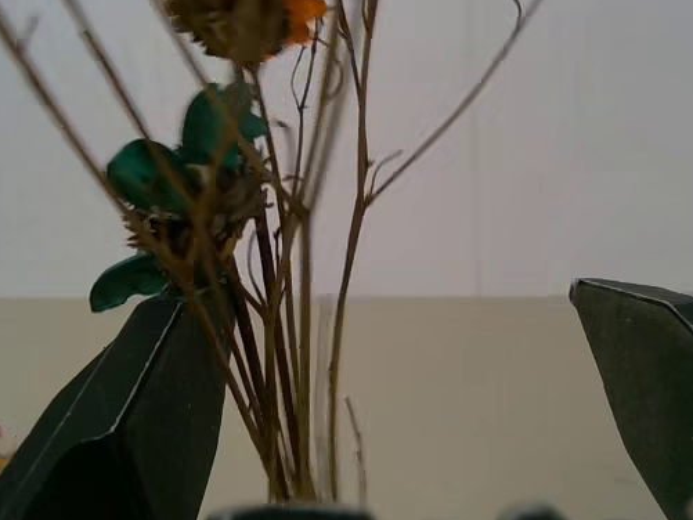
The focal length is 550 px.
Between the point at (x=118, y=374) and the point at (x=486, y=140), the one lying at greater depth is the point at (x=486, y=140).
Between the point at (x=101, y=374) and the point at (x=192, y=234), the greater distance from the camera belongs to the point at (x=192, y=234).
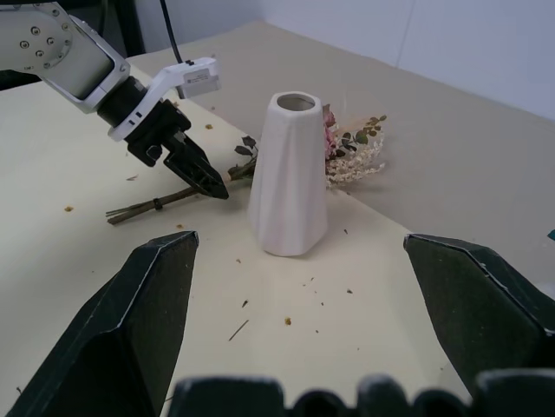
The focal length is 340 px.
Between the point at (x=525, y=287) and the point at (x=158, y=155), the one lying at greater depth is the point at (x=158, y=155).
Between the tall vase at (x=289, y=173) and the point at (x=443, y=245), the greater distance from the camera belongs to the tall vase at (x=289, y=173).
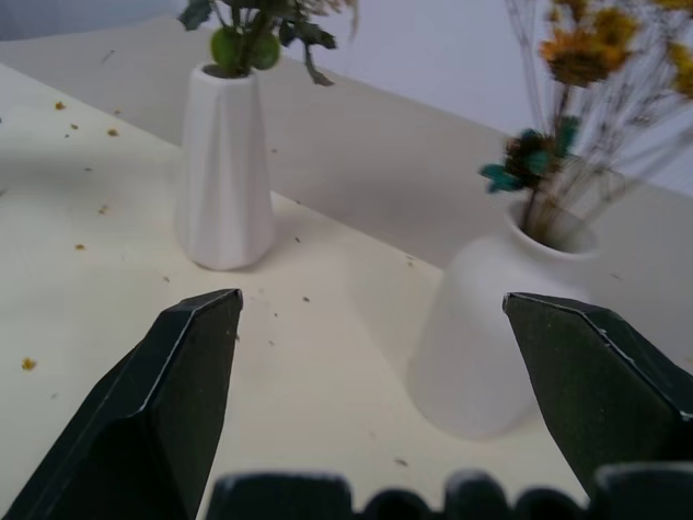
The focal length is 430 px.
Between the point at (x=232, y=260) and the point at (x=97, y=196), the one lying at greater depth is the point at (x=97, y=196).
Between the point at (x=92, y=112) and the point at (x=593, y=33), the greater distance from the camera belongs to the point at (x=92, y=112).
